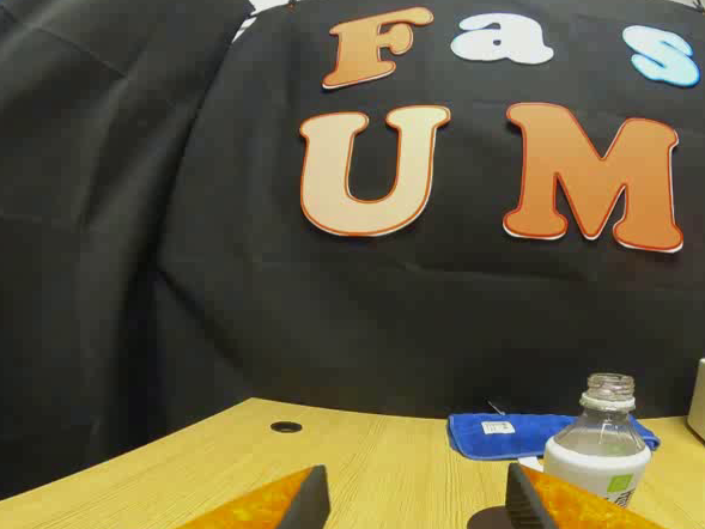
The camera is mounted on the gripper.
Distance, the surface at (x=487, y=456) to the surface at (x=684, y=521)? No need to be exact.

approx. 30 cm

Work out how much farther the surface at (x=278, y=230) lies from the camera than the surface at (x=684, y=521) does. No need to be exact.

approx. 60 cm

How far away does the surface at (x=499, y=431) sit from the point where this was shot? No need to be exact.

approx. 49 cm

Which has the larger distance to the camera, the surface at (x=127, y=385) or the surface at (x=487, y=456)?

the surface at (x=127, y=385)

In terms of depth, which comes first from the camera: the surface at (x=316, y=174) or the surface at (x=503, y=302)?

the surface at (x=503, y=302)

Could you work out the distance between the surface at (x=316, y=174) and the surface at (x=499, y=431)? No need to be exact.

approx. 65 cm

how far between the surface at (x=127, y=385) and the surface at (x=503, y=302)
No need to be exact.

approx. 84 cm

